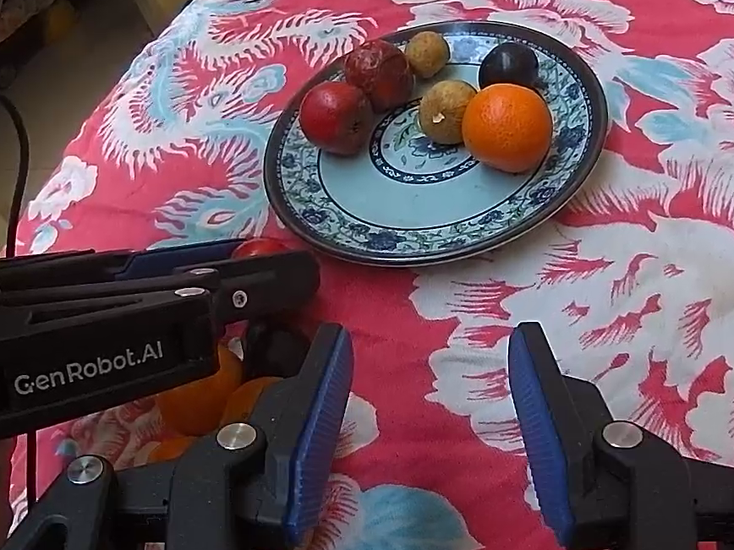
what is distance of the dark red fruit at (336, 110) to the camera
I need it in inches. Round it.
8 inches
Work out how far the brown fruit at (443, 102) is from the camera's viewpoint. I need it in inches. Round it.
8 inches
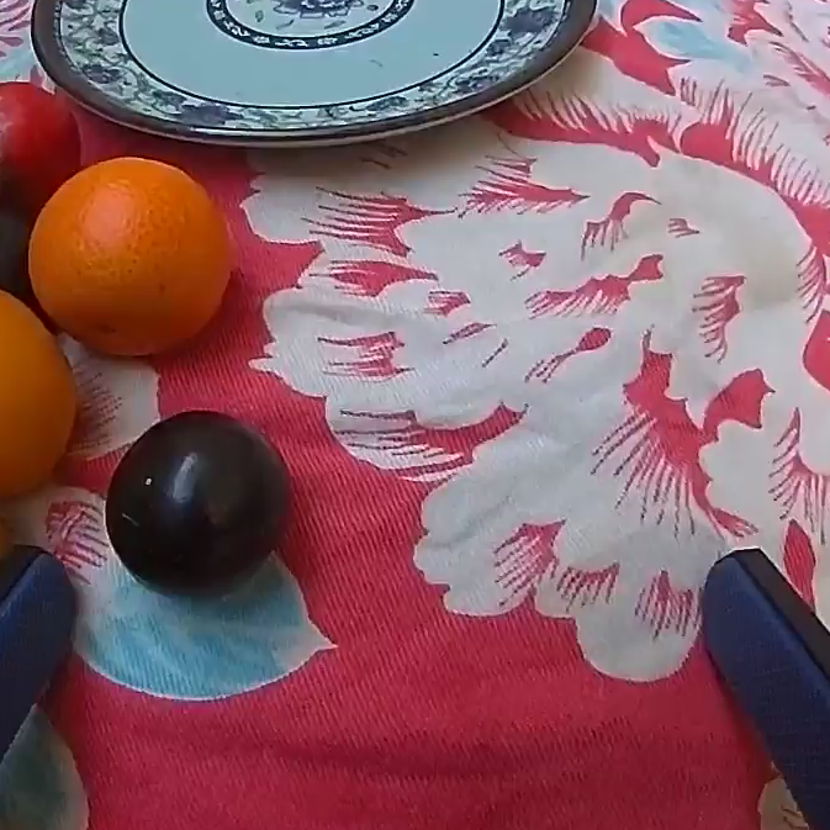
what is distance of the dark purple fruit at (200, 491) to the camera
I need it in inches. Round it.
4 inches
